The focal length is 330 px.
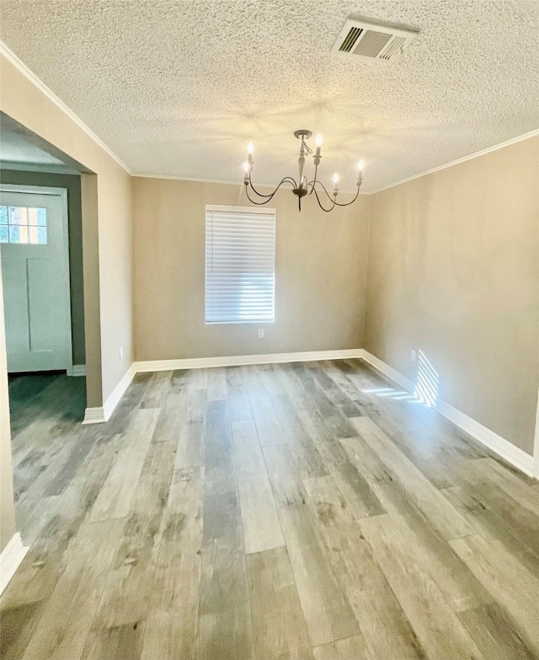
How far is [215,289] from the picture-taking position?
4281 millimetres

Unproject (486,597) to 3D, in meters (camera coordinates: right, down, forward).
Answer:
(0.94, 1.16, 1.44)

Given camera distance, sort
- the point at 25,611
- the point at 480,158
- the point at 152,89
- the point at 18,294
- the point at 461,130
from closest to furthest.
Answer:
the point at 25,611
the point at 152,89
the point at 461,130
the point at 480,158
the point at 18,294

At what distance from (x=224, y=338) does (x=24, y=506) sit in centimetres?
278

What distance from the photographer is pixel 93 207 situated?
2.68m

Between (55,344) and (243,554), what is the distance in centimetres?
352

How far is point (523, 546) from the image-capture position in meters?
1.70

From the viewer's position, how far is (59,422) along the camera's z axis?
287 centimetres

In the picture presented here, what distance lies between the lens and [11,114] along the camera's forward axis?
1.57 metres

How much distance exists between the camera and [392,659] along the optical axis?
3.96 feet

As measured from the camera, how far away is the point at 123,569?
1536 millimetres

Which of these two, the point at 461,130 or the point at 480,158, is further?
the point at 480,158

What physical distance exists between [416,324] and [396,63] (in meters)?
2.59

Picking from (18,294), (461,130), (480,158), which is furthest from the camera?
(18,294)

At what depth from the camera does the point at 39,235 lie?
3.79 m

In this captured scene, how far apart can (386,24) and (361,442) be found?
8.24ft

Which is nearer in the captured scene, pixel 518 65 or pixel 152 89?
pixel 518 65

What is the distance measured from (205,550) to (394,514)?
1.07m

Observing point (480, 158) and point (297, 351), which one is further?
point (297, 351)

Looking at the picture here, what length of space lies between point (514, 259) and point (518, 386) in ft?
3.07

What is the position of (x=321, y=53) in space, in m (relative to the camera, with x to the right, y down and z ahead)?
(0.23, -1.22, 1.46)

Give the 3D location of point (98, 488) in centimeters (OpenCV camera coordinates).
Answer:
(-107, 99, 208)

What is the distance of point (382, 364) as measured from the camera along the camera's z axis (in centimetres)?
432
